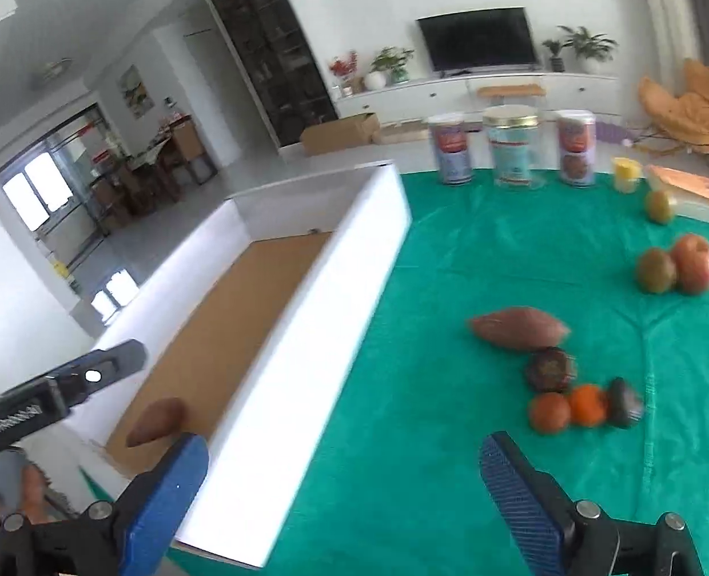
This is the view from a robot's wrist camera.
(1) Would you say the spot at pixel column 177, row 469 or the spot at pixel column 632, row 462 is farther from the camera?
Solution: The spot at pixel column 632, row 462.
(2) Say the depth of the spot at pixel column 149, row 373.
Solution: 0.410 meters.
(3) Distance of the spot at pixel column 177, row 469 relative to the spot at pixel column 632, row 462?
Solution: 0.269 meters.
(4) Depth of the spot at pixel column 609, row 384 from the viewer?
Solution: 0.200 meters.
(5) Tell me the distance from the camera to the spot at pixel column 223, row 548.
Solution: 0.167 meters.
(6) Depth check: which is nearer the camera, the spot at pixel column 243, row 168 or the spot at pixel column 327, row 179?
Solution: The spot at pixel column 327, row 179.
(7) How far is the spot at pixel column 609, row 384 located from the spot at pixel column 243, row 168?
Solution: 4.074 meters.
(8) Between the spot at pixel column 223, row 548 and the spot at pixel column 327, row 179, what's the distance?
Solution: 0.466 meters.
